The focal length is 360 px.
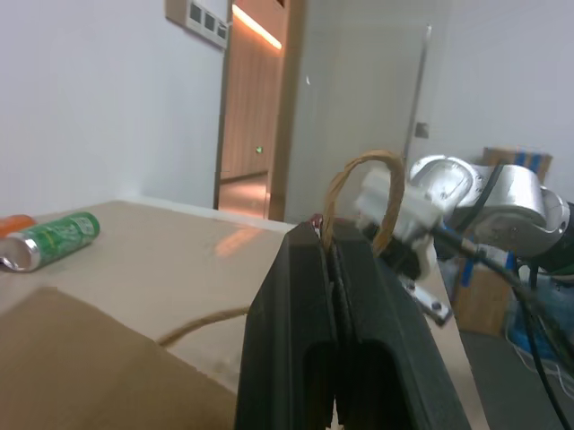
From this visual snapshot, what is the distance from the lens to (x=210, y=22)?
116.0cm

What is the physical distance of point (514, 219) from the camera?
285 mm

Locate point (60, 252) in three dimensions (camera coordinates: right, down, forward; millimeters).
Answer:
(-327, 54, 507)

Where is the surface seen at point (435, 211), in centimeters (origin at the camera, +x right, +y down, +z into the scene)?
(10.3, -0.2, 24.7)

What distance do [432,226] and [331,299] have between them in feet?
0.675

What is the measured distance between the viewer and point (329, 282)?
0.068 meters

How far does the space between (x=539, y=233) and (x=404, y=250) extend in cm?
13.1

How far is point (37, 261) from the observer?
18.43 inches

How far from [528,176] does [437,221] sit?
4.67 inches

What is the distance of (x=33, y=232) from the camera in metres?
0.478

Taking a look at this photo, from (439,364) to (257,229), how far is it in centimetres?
75.7

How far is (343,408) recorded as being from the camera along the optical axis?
0.065m

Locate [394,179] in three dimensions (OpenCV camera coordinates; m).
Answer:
(0.027, -0.009, 0.089)

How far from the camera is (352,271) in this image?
0.220 feet

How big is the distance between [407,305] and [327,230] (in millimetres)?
24

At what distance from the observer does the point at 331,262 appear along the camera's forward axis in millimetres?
73

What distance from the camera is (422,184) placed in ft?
0.984
